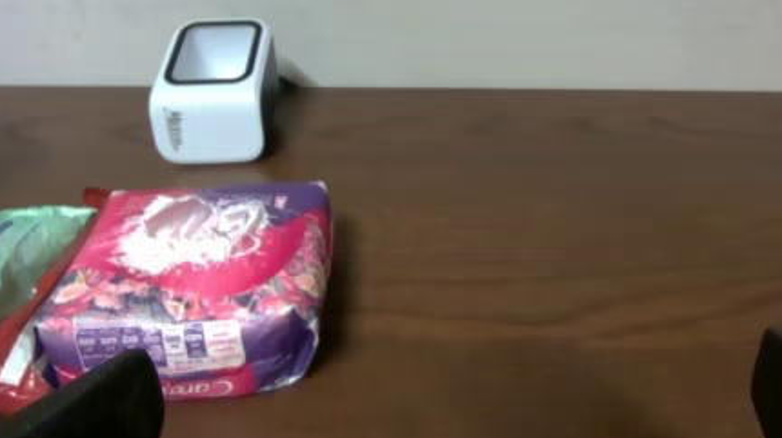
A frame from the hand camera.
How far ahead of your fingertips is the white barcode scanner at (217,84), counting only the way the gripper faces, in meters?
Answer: 0.380
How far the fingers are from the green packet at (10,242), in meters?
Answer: 0.341
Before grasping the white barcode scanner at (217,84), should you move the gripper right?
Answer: Nope.
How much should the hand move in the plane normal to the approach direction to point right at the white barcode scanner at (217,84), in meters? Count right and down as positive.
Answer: -0.181, 0.054
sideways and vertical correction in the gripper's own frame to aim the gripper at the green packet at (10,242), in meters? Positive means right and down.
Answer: -0.247, 0.099
